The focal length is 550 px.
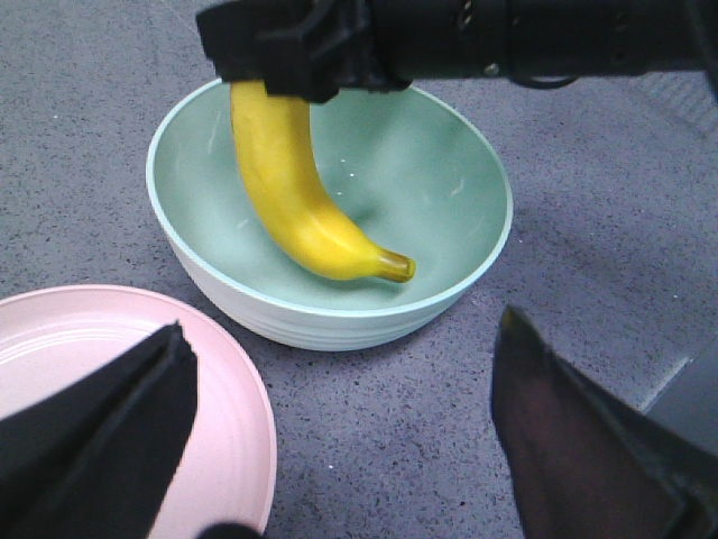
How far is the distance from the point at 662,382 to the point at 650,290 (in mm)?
78

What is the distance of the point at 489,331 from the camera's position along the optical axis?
0.36 metres

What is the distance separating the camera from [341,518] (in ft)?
0.89

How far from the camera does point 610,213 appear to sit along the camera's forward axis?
1.498 ft

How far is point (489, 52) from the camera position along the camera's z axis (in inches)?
7.92

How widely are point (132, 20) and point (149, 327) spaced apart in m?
0.37

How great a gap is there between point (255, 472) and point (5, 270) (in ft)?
0.66

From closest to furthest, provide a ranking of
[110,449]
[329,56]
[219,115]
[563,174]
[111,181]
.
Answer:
[110,449]
[329,56]
[219,115]
[111,181]
[563,174]

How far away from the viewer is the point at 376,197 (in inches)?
15.27

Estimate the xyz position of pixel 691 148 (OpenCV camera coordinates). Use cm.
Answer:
(32.3, -9.3, 54.0)

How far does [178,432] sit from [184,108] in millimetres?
243

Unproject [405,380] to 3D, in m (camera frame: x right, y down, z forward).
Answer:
(0.027, 0.080, 0.326)

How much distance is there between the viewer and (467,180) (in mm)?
338

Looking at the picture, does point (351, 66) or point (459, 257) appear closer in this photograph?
point (351, 66)

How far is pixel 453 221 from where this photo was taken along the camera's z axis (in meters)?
0.34

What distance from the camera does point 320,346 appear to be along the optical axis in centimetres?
27.5

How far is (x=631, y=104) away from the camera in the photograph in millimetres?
577

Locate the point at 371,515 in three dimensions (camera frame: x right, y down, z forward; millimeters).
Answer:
(6, 134, 275)

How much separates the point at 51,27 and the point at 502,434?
561mm

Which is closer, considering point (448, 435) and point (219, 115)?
point (448, 435)

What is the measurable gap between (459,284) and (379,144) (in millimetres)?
155

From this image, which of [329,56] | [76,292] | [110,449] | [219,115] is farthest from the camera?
[219,115]

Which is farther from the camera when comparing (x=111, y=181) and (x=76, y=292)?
(x=111, y=181)
